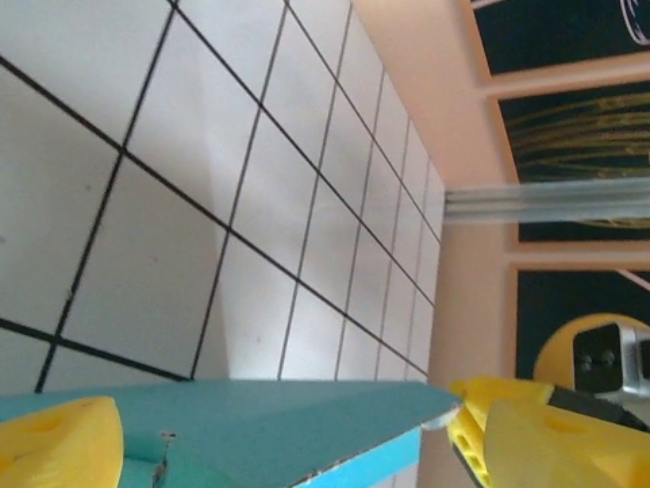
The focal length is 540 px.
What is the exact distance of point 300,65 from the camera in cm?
44.3

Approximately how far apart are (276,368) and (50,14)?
278mm

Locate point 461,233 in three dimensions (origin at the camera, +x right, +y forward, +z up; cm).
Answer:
(21.7, 86.8, 1.8)

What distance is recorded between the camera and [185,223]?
31.5 centimetres

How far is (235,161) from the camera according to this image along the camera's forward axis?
1.184 feet

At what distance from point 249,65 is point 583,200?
0.604 metres

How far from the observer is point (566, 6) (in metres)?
0.507

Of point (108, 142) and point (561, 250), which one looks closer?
point (108, 142)

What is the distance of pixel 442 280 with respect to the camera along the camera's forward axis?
84.6 cm

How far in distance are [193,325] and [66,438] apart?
9.93 inches

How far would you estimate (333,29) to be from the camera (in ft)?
1.639

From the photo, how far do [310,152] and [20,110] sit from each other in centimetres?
26.5

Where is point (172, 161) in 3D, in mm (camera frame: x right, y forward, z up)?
(-89, 304, 48)

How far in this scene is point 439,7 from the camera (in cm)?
53.0

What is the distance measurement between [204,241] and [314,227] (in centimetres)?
14.8

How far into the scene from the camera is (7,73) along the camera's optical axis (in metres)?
0.215

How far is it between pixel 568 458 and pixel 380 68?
58.6 cm

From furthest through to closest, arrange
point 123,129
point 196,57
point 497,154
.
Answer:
1. point 497,154
2. point 196,57
3. point 123,129

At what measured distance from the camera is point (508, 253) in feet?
2.717

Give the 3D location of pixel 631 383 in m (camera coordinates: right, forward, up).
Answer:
(0.163, 0.294, -0.074)

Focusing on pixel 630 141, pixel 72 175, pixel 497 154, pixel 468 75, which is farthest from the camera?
pixel 497 154

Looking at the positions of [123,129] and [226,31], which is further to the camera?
[226,31]

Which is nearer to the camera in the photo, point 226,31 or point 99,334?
point 99,334
